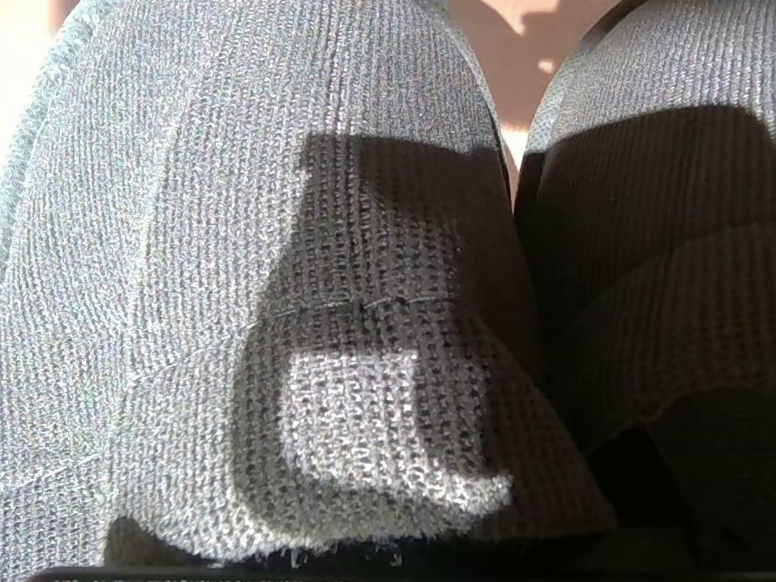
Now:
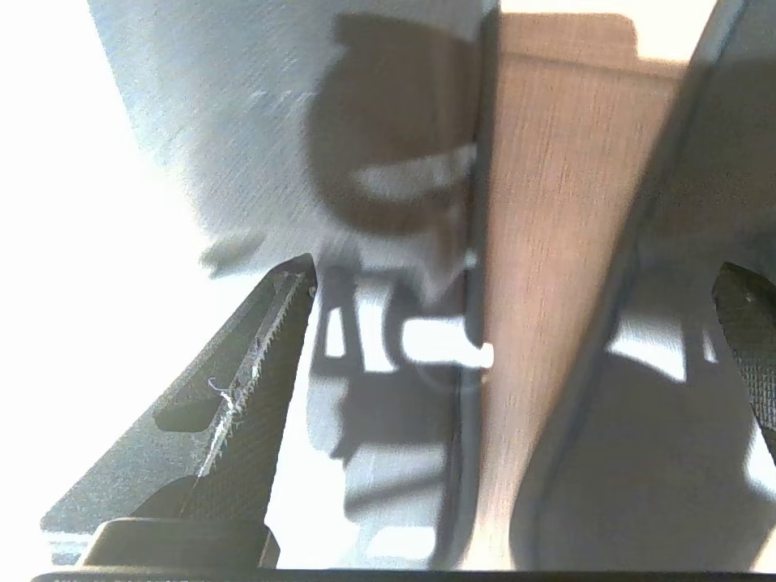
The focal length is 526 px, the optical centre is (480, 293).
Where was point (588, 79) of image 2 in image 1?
[563, 29]
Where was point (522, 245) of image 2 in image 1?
[532, 110]
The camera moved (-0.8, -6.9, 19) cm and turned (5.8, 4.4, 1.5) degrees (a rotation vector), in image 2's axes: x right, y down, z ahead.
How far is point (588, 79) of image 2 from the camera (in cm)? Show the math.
In image 1: (563, 29)
Lens distortion: small
With the camera's turn undone = (563, 29) rotated by (-5.8, -4.4, -1.5) degrees = (513, 93)
Shift in x = 513 - 588 = -75 px
Pixels from centre = 513 - 480 = 33 px
Depth = (focal length × move right - pixels from centre × move ahead) / shift = (526 × (-0.8) - 33 × 19) / (-75) = (-420.8 - 627) / (-75) = -1047.8 / (-75) = 14.0 cm
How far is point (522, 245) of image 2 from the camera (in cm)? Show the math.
In image 1: (532, 110)
Lens distortion: small
With the camera's turn undone = (532, 110) rotated by (-5.8, -4.4, -1.5) degrees = (487, 168)
Shift in y = 168 - 245 = -77 px
Pixels from centre = 168 - 293 = -125 px
Depth = (focal length × move down - pixels from centre × move ahead) / shift = (526 × (-6.9) - (-125) × 19) / (-77) = (-3629.4 - (-2375)) / (-77) = -1254.4 / (-77) = 16.3 cm
